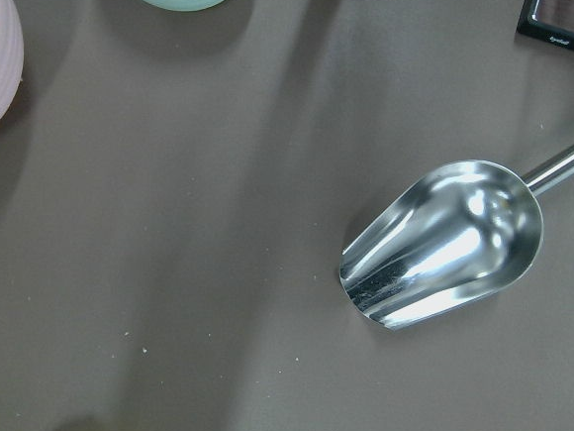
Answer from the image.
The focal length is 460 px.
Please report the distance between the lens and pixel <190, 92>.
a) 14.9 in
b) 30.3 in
a) 14.9 in

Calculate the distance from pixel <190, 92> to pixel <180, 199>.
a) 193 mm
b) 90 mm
b) 90 mm

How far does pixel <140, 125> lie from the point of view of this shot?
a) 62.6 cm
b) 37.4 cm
b) 37.4 cm

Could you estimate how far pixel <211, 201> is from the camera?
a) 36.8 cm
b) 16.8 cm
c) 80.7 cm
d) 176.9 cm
a) 36.8 cm

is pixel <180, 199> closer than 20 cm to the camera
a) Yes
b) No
b) No

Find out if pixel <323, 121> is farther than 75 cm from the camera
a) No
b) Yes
a) No

